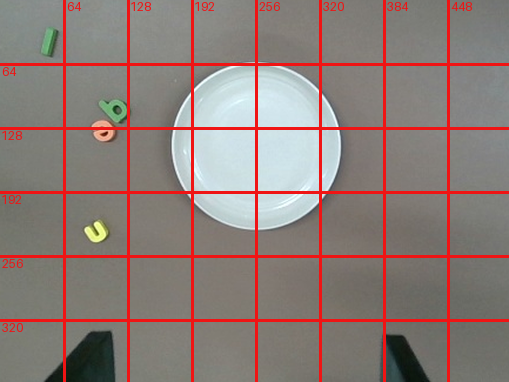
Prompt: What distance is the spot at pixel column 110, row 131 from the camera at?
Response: About 557 mm

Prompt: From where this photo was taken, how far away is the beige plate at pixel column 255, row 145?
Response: About 551 mm

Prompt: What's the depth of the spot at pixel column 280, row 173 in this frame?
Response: About 557 mm

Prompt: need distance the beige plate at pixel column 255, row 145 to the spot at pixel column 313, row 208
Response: About 108 mm

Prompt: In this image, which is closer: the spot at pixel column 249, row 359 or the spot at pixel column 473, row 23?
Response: The spot at pixel column 473, row 23

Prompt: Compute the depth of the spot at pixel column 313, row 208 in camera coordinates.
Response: About 572 mm

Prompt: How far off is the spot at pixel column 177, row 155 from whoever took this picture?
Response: About 543 mm

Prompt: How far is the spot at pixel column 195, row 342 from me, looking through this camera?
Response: About 621 mm

